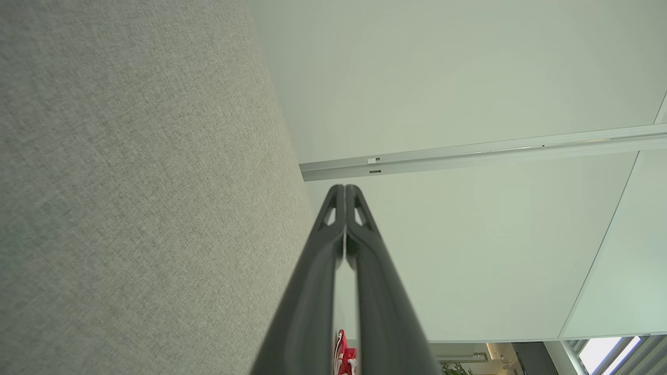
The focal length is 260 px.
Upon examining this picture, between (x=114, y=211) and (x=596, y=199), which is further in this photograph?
(x=596, y=199)

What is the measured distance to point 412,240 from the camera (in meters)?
0.911

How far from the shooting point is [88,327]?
11.8 centimetres

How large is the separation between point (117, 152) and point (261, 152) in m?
0.169

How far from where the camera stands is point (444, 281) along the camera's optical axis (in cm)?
100.1

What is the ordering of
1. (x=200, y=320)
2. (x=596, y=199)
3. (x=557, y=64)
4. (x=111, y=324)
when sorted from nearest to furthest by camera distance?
(x=111, y=324) → (x=200, y=320) → (x=557, y=64) → (x=596, y=199)

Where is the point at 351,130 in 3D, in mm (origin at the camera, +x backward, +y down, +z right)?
(-715, -136, 52)

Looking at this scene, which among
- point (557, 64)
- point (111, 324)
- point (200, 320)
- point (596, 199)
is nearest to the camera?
point (111, 324)

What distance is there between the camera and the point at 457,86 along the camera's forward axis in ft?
2.025

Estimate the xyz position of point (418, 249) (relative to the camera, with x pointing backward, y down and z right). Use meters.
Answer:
(-0.930, 0.258, 0.313)

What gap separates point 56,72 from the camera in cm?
11.1

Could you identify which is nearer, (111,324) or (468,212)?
(111,324)

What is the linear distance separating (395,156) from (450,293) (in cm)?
68.3

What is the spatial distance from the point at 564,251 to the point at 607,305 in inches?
16.65

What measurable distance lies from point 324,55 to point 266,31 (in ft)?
0.493

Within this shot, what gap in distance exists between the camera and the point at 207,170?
20.6cm

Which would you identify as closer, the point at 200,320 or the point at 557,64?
the point at 200,320

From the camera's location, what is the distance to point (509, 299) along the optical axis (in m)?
1.012

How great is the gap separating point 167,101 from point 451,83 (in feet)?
2.055

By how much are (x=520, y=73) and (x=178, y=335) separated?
765 millimetres

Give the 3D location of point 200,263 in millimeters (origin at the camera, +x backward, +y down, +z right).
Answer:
(-191, 64, -100)

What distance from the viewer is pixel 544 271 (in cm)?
90.7

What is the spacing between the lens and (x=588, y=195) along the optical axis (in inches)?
28.58
